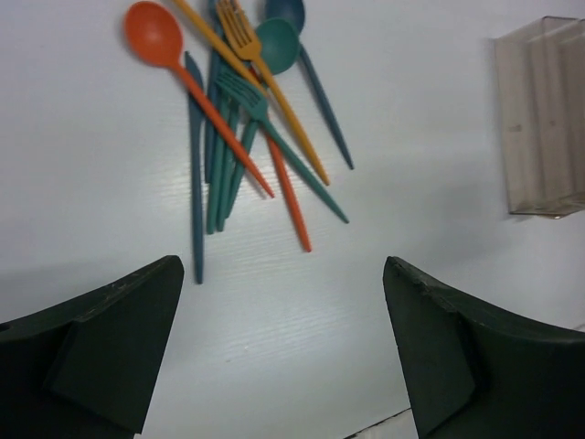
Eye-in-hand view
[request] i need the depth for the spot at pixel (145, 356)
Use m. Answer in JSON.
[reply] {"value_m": 0.115}
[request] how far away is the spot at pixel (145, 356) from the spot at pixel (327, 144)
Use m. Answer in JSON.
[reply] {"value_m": 0.269}
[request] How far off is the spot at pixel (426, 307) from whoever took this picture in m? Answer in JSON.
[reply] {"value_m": 0.103}
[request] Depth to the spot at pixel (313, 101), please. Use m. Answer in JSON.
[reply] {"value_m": 0.335}
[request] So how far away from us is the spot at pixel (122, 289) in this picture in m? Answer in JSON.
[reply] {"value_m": 0.104}
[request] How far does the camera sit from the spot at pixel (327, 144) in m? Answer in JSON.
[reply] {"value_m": 0.343}
